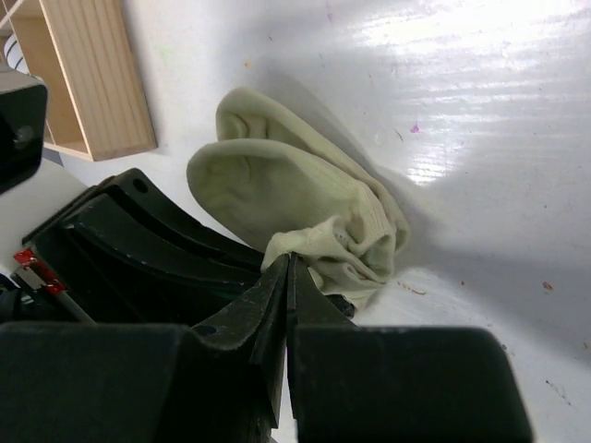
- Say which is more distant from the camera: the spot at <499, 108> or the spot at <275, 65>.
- the spot at <275, 65>
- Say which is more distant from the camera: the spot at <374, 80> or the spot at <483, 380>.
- the spot at <374, 80>
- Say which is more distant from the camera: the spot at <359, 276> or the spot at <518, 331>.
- the spot at <359, 276>
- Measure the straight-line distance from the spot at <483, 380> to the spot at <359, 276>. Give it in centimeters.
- approx. 12.1 cm
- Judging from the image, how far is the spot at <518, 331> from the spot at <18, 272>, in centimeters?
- approx. 18.0 cm
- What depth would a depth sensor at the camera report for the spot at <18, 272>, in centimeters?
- approx. 13.1 cm
